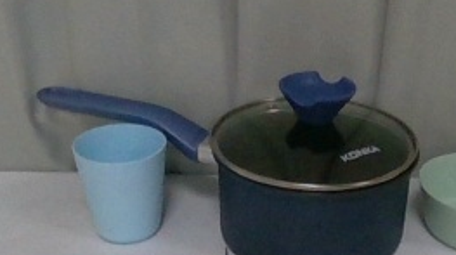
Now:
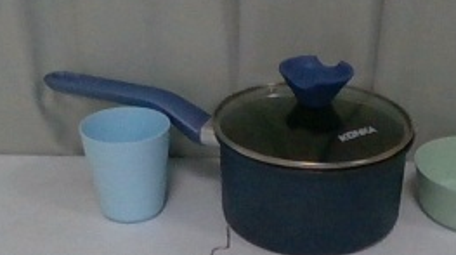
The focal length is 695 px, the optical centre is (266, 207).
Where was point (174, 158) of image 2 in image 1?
[171, 175]
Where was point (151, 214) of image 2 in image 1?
[147, 234]
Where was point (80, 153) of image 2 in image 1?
[75, 170]
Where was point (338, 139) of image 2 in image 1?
[341, 159]
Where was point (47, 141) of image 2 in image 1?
[41, 156]
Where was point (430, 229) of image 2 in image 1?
[435, 250]
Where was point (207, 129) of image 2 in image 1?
[204, 147]
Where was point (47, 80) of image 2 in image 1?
[40, 96]
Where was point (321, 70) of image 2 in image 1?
[322, 87]
